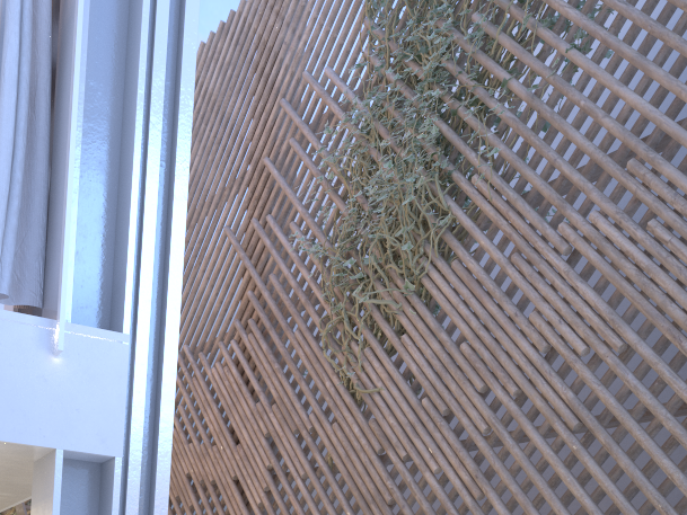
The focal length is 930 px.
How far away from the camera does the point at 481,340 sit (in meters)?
3.30

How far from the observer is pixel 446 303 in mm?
3484

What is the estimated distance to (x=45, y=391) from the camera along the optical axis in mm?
1208

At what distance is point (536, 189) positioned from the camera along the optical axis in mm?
3378

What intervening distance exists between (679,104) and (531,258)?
539 millimetres

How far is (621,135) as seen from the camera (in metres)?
3.06

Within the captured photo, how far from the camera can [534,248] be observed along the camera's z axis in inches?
127

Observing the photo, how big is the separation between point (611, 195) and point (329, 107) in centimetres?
168

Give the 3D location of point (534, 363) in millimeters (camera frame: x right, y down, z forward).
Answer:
(594, 318, 3054)

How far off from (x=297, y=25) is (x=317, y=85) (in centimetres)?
57

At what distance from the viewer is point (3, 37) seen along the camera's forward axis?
56.7 inches

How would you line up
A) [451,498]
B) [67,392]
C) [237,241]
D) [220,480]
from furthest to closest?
[237,241]
[220,480]
[451,498]
[67,392]

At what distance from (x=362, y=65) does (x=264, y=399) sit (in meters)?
1.35

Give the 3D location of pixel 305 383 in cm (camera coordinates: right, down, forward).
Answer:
(-15, 50, 411)

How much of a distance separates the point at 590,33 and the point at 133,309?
7.60 ft

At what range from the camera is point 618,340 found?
282 cm

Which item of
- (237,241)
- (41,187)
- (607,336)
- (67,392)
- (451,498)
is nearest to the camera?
(67,392)

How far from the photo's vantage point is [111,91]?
146cm

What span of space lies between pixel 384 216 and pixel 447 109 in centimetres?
42

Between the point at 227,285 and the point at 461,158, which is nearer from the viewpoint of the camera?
the point at 461,158

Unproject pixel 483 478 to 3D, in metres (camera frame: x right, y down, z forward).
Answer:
(0.47, 0.68, 3.07)

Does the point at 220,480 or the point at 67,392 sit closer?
the point at 67,392

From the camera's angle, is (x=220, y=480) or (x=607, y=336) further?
(x=220, y=480)
